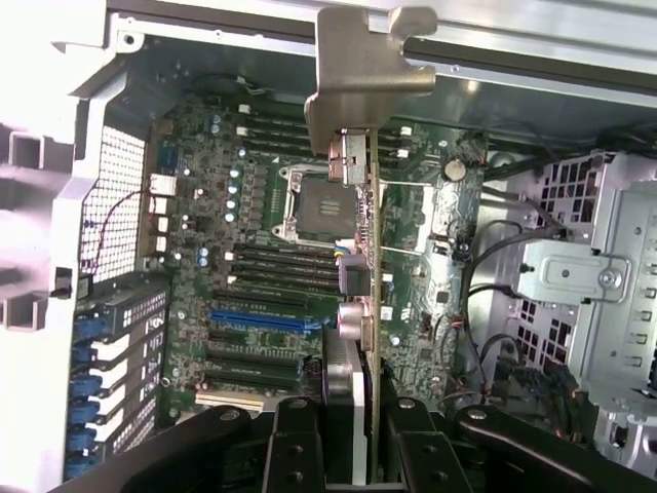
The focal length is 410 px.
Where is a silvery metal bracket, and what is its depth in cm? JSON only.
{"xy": [365, 76], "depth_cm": 9.3}
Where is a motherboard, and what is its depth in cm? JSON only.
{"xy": [263, 221], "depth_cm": 38.4}
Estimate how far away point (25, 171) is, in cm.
38.9
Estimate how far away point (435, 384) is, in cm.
40.1
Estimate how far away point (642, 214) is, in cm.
30.9
